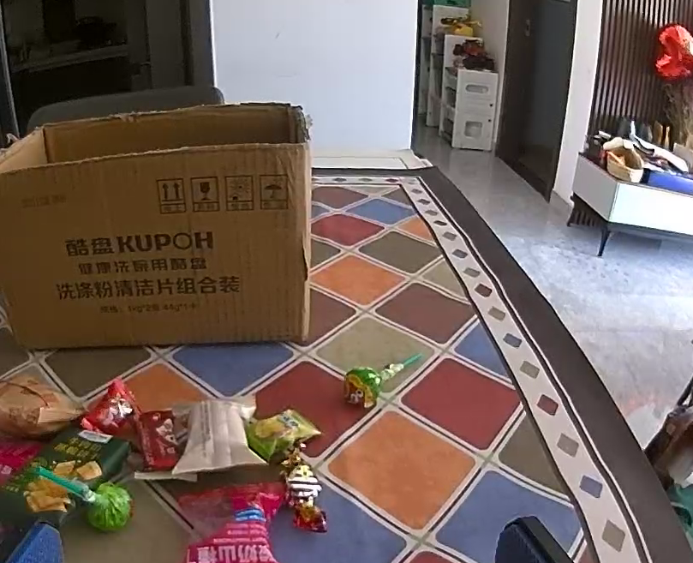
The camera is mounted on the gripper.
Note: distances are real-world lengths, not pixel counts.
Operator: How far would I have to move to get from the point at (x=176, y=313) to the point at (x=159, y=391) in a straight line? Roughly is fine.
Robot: 6 cm
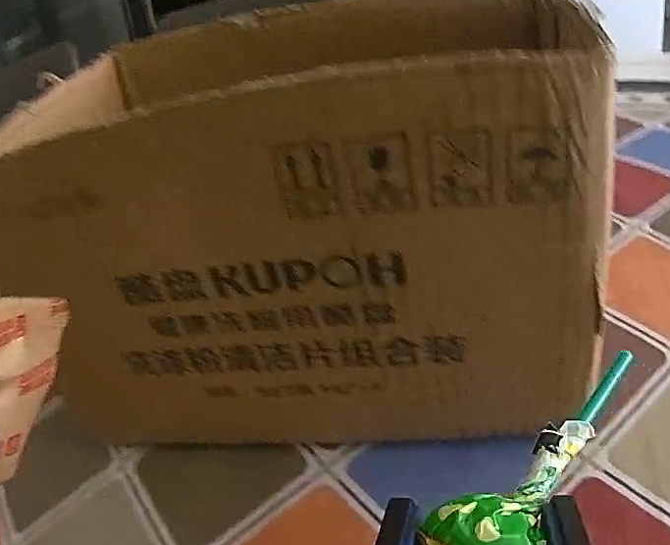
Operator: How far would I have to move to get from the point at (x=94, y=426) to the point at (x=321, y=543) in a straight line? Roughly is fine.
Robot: 12 cm
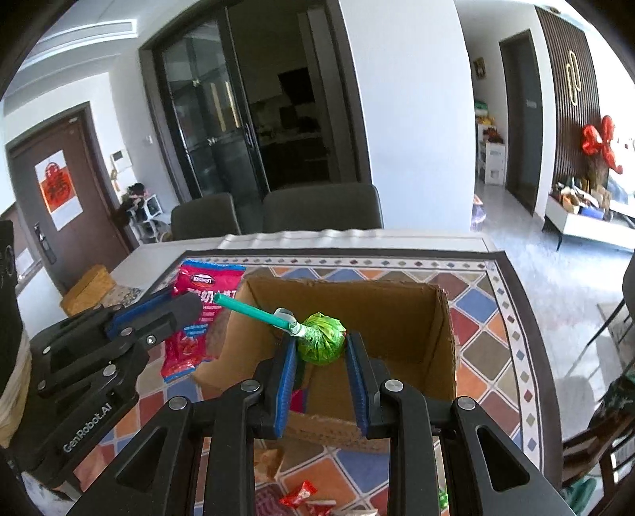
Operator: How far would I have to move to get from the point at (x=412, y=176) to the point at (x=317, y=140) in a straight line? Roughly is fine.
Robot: 215 cm
